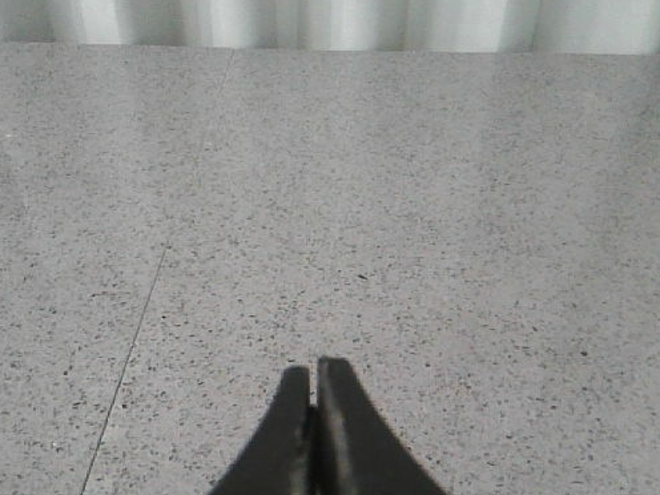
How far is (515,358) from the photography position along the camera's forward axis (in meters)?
0.35

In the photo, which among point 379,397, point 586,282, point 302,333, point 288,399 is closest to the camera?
point 288,399

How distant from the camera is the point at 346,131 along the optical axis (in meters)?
0.54

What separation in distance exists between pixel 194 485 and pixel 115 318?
11.6 cm

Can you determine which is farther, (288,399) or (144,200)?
(144,200)

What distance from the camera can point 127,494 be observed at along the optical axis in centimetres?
28.0

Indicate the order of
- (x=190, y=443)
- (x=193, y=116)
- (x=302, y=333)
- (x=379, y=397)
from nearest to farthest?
(x=190, y=443) → (x=379, y=397) → (x=302, y=333) → (x=193, y=116)

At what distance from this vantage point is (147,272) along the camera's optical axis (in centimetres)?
39.2

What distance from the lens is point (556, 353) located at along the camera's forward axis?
352mm

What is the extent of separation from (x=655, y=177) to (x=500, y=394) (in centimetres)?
25.7

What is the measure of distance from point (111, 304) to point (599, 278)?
0.29m

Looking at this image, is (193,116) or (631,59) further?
(631,59)

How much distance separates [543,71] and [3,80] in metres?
0.51

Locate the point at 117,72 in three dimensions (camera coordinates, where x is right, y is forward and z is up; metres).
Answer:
(-0.204, 0.621, 0.168)

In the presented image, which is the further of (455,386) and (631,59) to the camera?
(631,59)

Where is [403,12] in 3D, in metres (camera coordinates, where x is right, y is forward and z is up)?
(0.076, 0.675, 0.242)

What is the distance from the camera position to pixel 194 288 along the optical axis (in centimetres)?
38.3

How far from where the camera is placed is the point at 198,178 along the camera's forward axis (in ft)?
1.56

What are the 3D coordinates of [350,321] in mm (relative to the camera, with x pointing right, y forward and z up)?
(11, 365, -41)

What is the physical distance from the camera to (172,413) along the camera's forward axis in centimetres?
31.3

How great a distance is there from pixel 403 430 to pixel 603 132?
0.35m

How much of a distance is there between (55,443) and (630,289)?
322 millimetres

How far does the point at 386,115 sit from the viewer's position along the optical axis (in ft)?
1.85
